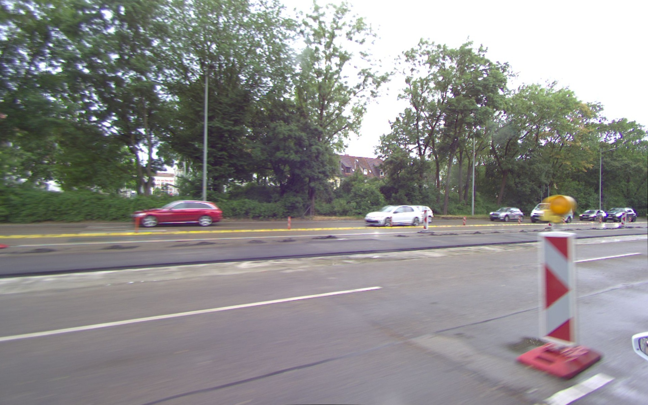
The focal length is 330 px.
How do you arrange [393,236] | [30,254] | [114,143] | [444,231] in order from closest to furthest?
[30,254], [393,236], [444,231], [114,143]

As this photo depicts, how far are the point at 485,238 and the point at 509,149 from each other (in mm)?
30381

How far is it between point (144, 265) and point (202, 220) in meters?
11.8

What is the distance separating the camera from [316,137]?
27.9 metres

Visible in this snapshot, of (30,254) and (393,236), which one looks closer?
(30,254)

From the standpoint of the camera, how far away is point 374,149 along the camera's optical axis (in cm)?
3996

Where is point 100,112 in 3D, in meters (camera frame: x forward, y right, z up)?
(20.05, -13.63, 5.37)

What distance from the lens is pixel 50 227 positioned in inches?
595

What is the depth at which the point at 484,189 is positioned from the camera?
47000 mm

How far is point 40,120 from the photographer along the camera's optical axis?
57.5 ft

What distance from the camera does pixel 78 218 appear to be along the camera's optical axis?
18.8 m

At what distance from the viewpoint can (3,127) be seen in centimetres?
1869

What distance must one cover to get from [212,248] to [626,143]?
67239 mm

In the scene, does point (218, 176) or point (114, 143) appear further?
point (218, 176)

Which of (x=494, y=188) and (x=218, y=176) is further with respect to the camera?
(x=494, y=188)

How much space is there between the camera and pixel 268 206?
2473 cm

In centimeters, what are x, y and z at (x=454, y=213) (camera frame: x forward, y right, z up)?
(3446, 1327, -84)

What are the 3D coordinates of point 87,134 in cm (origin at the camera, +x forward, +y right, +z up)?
(1923, -1385, 389)

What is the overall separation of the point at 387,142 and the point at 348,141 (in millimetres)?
13968

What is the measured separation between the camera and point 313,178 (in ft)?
87.2

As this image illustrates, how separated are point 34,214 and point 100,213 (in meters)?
2.92

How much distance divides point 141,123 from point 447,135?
29.4m

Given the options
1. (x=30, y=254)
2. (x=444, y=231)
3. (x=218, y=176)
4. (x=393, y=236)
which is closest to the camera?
(x=30, y=254)
